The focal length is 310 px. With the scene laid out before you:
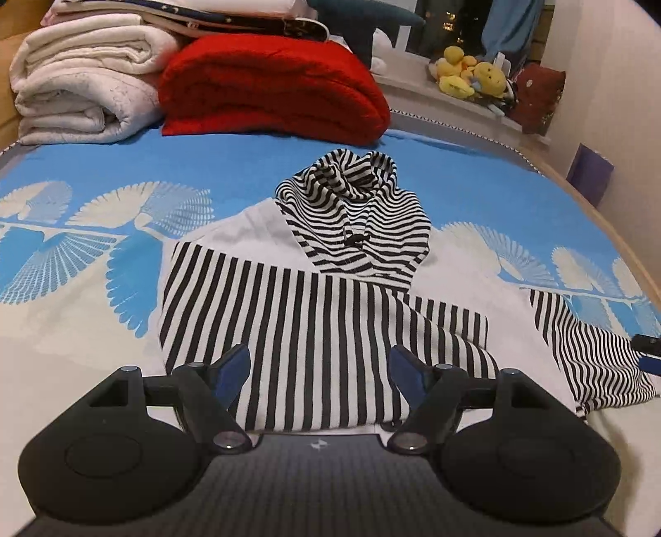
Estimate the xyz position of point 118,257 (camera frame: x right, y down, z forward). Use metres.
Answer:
(-0.265, -0.026, 0.331)

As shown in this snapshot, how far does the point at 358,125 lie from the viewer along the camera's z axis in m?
0.680

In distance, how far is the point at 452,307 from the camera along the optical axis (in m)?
0.349

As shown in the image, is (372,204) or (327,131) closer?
(372,204)

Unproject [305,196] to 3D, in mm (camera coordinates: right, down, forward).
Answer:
(-29, -130, 474)

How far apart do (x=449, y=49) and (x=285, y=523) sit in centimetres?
165.8

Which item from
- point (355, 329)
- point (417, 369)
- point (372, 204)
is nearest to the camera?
point (417, 369)

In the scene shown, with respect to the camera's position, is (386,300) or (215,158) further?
(215,158)

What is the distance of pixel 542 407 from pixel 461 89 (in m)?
1.418

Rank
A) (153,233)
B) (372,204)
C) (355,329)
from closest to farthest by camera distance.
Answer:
1. (355,329)
2. (153,233)
3. (372,204)

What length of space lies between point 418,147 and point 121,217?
844 mm

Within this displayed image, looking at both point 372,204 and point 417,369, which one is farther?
point 372,204

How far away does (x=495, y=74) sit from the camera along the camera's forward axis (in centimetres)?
103.8

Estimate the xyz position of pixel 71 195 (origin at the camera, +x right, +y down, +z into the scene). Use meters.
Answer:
(-0.464, -0.152, 0.407)

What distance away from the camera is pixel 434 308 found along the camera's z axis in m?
0.344

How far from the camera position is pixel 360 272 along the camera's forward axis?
38.5 centimetres

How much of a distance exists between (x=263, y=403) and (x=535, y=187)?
45.08 inches

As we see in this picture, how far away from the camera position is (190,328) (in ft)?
0.883

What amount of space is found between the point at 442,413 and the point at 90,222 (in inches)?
19.89

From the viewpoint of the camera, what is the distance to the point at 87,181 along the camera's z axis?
0.447m

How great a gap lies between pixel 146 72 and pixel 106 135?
0.620 ft

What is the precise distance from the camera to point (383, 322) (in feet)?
1.021

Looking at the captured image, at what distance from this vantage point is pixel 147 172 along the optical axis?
49.6 centimetres
